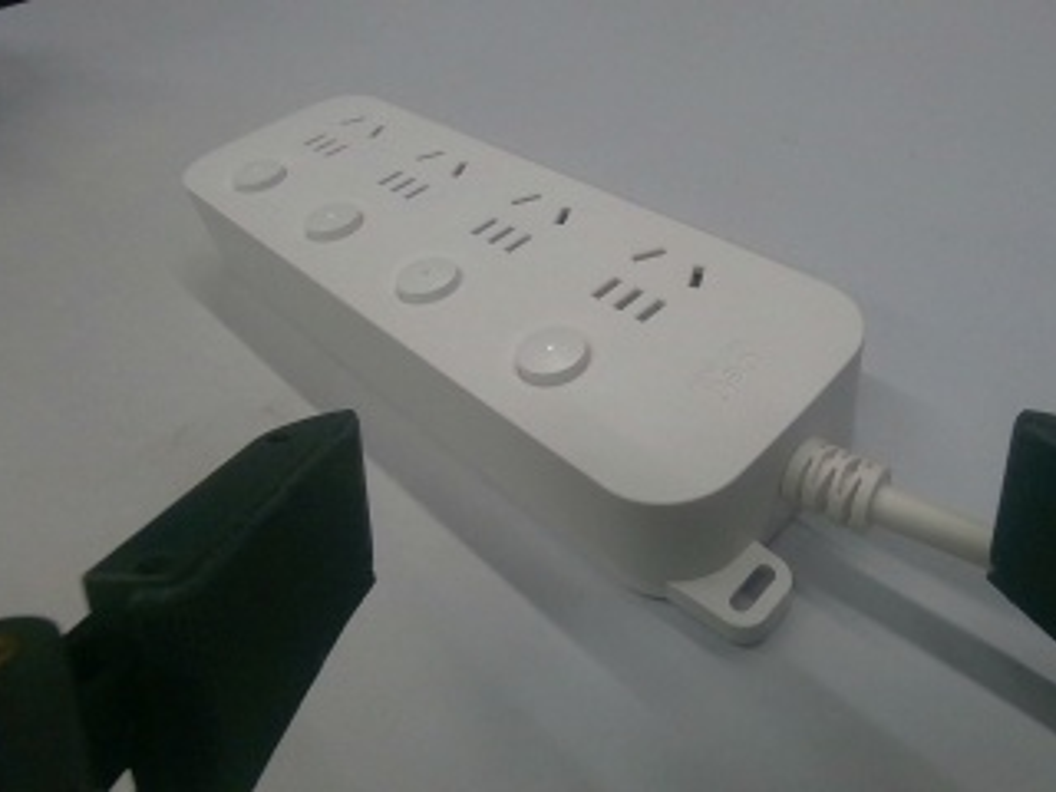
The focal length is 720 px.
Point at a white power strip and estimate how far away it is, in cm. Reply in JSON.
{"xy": [612, 354], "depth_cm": 14.2}
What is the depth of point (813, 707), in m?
0.123
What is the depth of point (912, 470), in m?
0.155
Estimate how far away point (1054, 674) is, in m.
0.122
